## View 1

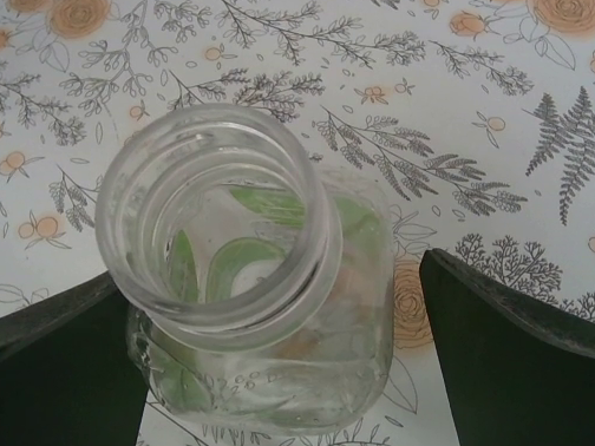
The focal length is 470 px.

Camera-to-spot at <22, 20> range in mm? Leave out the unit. 288
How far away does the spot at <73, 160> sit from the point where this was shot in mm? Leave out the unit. 249
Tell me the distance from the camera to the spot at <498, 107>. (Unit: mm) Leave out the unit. 235
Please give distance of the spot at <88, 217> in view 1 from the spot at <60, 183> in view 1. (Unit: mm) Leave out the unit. 27
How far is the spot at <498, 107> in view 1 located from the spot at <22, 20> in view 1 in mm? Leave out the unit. 292
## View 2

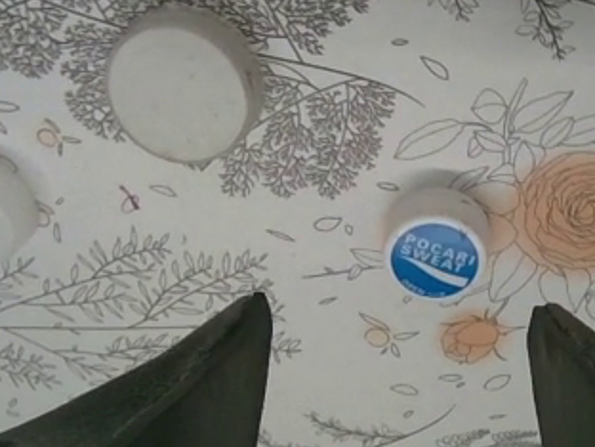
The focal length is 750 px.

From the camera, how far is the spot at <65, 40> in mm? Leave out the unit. 210
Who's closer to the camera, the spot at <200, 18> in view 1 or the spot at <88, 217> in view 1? spot at <88, 217> in view 1
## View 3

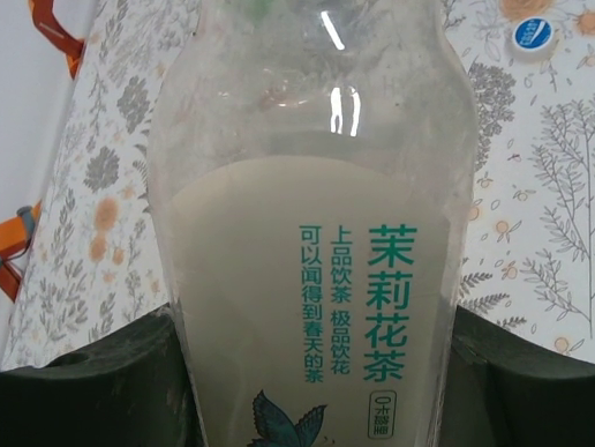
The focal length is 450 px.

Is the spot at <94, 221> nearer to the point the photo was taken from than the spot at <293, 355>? nope
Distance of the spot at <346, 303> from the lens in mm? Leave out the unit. 71
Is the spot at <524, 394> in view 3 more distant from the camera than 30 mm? yep
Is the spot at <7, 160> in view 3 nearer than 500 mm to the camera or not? nope
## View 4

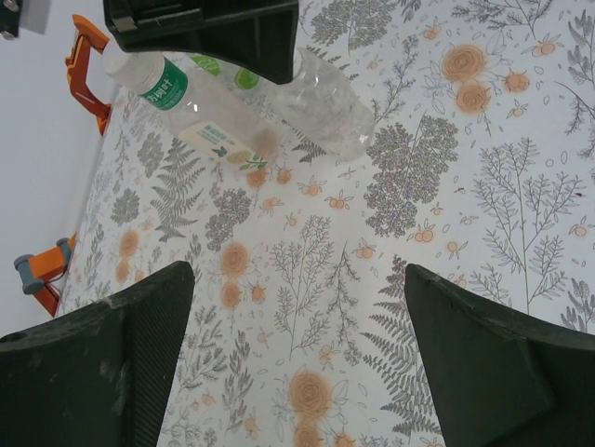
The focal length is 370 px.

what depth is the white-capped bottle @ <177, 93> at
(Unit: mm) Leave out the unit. 317
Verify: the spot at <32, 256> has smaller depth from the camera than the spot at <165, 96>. nope
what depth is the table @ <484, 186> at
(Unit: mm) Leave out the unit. 330
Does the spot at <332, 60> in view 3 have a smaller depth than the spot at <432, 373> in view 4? yep
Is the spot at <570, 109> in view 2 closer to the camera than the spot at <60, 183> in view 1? yep
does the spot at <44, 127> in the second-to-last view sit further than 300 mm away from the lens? yep
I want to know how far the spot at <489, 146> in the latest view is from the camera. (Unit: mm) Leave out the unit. 335
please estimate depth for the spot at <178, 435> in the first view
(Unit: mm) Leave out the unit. 198
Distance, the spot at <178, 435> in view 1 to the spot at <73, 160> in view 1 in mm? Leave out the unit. 150
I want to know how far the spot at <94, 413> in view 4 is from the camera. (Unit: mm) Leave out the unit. 81
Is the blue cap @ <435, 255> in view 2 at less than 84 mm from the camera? nope
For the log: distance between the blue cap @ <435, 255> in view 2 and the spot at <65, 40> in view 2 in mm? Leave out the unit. 114
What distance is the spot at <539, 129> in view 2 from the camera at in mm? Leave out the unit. 193
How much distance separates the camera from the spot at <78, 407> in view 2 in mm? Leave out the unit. 95
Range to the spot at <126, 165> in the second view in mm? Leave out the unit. 226
